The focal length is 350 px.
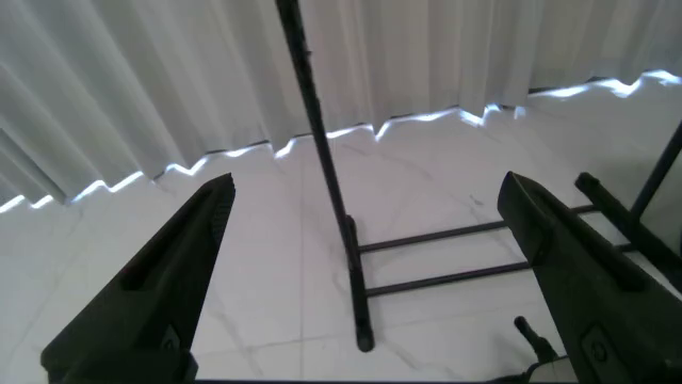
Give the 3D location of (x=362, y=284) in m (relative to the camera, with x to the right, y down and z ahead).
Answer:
(0.059, 0.231, 0.870)

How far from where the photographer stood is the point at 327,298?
0.90 m

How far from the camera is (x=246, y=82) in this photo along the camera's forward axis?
4.058 ft

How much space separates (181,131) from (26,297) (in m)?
0.73

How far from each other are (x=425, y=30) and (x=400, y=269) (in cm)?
84.7

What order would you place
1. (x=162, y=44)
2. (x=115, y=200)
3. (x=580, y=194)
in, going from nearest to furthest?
1. (x=580, y=194)
2. (x=162, y=44)
3. (x=115, y=200)

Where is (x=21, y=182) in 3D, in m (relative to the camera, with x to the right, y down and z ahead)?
(-1.251, -0.038, 1.341)

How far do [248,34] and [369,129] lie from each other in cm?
59.1

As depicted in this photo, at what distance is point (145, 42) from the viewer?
1144 mm

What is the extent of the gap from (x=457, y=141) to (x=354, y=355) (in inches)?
34.34

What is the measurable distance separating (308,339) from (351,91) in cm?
93.1

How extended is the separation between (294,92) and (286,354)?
0.93 m

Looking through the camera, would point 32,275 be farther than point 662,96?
No

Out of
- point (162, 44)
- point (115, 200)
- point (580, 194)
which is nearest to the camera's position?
point (580, 194)

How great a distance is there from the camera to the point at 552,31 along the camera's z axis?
4.108 feet

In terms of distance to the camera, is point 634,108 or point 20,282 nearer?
point 20,282

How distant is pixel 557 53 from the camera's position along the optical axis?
1.32 m

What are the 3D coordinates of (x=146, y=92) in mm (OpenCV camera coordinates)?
(-675, -351, 1197)

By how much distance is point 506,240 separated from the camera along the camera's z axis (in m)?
0.93

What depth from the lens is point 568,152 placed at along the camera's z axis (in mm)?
1160

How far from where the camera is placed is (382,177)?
1.22 m

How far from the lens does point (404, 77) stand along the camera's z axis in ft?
4.42

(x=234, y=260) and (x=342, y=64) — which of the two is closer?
(x=234, y=260)
